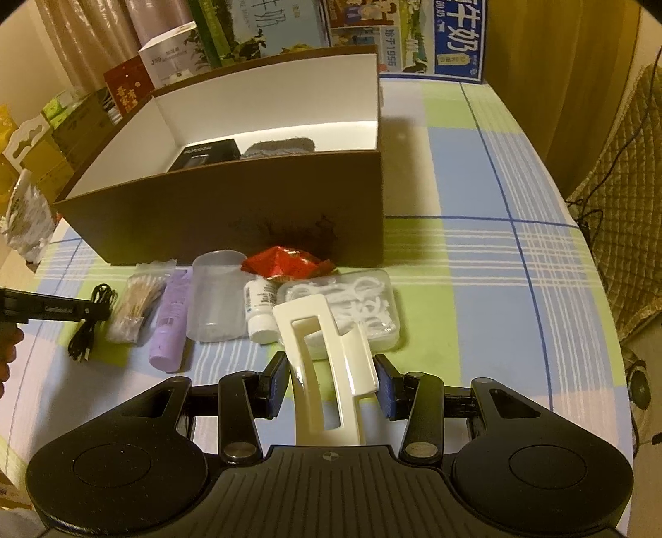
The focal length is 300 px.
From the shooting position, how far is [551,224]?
0.26 meters

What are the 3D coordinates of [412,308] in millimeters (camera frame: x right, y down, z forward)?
(63, 18, 234)

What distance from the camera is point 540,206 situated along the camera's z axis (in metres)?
0.27

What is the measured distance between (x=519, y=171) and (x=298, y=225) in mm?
273

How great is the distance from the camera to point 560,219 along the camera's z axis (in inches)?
10.08

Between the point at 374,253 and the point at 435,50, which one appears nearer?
the point at 374,253

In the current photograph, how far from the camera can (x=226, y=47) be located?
382 mm

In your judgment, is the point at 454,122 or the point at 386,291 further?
the point at 454,122

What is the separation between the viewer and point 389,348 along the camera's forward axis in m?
0.21

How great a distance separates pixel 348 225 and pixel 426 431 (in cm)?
17.3

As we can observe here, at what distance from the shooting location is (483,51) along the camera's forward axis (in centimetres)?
36.5

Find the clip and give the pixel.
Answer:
(327, 373)

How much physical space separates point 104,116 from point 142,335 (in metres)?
1.31

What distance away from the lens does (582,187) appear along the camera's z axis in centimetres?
58.9

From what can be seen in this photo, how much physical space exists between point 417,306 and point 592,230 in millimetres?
635

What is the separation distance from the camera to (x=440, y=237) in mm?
265

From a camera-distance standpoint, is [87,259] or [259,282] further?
[87,259]

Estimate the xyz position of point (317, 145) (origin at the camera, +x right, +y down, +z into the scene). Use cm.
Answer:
(-1.7, -17.4, 35.8)
